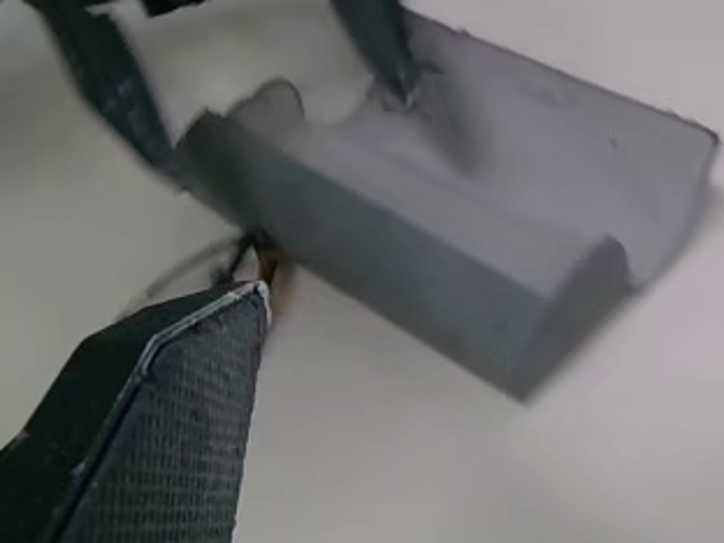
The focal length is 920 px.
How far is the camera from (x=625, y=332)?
278 millimetres

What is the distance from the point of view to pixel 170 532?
77 millimetres

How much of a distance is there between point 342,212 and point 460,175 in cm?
6.8

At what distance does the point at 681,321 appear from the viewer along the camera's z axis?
27.9 centimetres

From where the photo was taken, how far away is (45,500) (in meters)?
0.064

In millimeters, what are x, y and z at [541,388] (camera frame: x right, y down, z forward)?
(53, 34, 265)

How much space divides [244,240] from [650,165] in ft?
0.475

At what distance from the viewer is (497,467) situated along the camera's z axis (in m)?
0.244

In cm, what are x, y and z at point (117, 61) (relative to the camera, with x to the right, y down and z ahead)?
(-7.0, -6.2, 27.8)

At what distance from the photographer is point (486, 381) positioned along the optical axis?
0.268 metres

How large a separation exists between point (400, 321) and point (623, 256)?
7.3cm

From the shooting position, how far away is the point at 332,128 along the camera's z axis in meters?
0.353

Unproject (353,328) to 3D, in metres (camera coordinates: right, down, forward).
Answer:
(-0.002, 0.018, 0.290)

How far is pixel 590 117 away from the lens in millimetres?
329

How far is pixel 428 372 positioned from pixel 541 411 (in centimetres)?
3.6

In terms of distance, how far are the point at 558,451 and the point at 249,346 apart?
0.166 meters

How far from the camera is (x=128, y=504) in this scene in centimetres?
7.0
